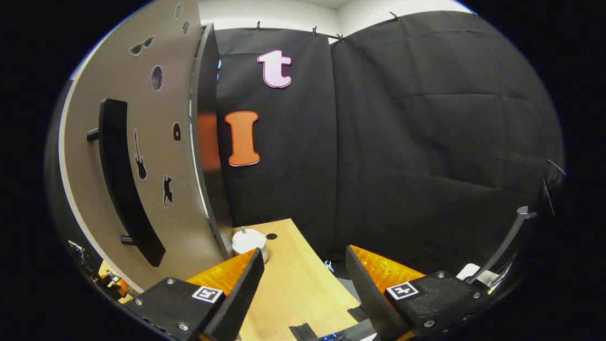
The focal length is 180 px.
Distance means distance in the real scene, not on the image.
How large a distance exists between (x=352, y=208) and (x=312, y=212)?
250 millimetres

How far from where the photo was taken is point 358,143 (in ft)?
2.92

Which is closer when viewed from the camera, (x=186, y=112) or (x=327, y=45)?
(x=186, y=112)

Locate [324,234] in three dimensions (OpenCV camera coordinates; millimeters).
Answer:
(147, 496, 1115)

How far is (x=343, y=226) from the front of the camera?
1029mm

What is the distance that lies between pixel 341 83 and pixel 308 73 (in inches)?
8.62

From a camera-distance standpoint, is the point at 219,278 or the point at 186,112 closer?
the point at 219,278

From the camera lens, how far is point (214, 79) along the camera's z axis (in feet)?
1.71

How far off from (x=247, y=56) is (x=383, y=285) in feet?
3.55

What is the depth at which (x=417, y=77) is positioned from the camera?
514 mm

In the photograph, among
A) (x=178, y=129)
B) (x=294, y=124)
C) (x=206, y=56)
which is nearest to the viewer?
(x=178, y=129)

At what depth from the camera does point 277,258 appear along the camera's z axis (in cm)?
62.8

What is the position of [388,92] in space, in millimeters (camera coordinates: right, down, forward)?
(404, -414, 675)

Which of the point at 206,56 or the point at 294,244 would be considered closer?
the point at 206,56

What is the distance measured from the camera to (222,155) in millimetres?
804

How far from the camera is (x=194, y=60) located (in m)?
0.29

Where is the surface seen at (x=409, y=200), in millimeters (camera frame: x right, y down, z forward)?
(455, 148, 637)

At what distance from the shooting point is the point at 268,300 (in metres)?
0.41

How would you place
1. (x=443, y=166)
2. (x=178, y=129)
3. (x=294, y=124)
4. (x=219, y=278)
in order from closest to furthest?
1. (x=219, y=278)
2. (x=178, y=129)
3. (x=443, y=166)
4. (x=294, y=124)

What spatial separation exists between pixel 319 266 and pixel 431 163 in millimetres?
621

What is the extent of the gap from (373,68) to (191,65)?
0.84 meters

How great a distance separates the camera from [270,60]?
0.78m

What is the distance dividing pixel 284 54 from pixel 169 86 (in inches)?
34.82
